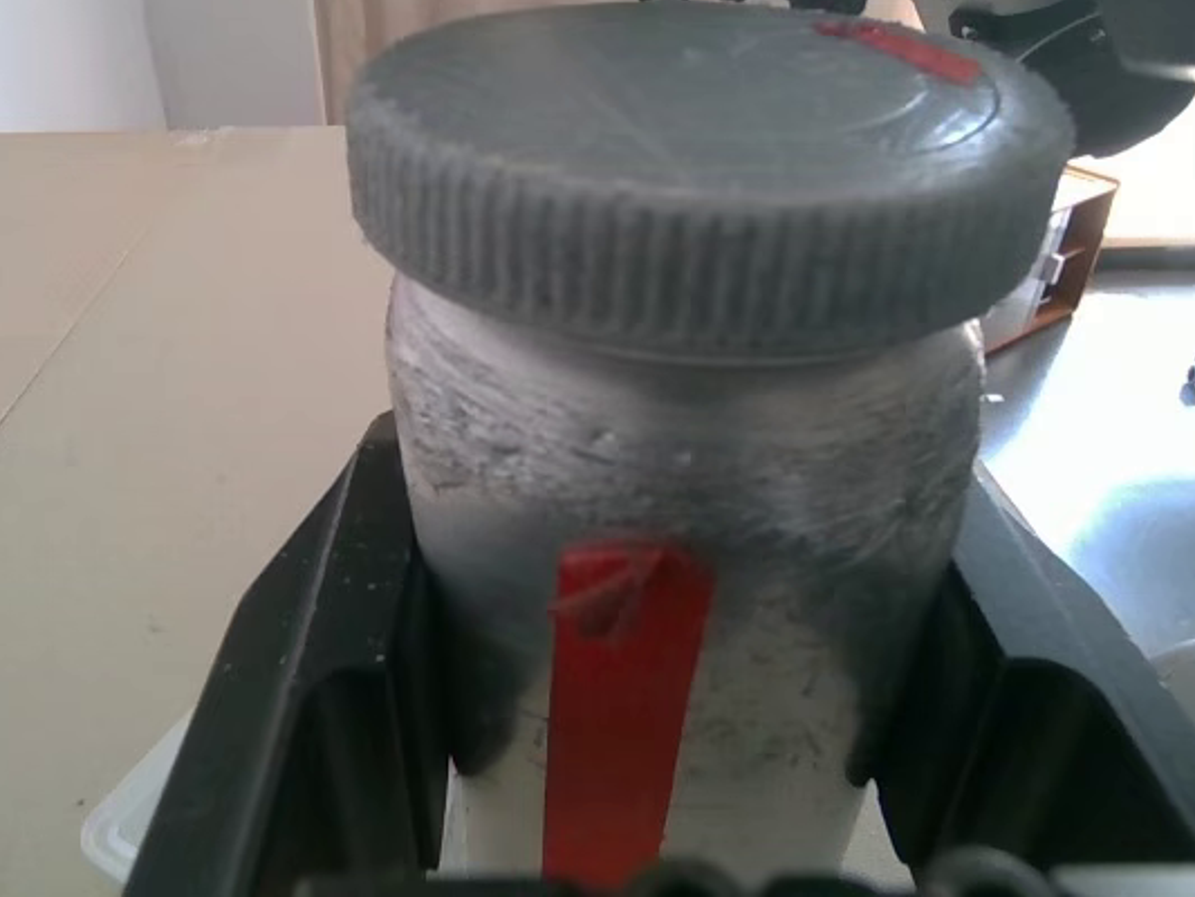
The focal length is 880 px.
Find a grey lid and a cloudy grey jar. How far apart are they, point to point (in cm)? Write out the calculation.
Grey lid: pixel (550, 207), depth ~ 5.2 cm
Cloudy grey jar: pixel (698, 241), depth ~ 5.2 cm
Offset in the image plane ~ 0.9 cm
Depth offset = 5.2 - 5.2 = 0.0 cm
Total distance = sqrt(offset in the image plane**2 + depth offset**2) = sqrt(0.9**2 + 0.0**2) = 0.9 cm
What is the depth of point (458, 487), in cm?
6.0
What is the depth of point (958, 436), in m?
0.060
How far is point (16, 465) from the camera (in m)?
0.334
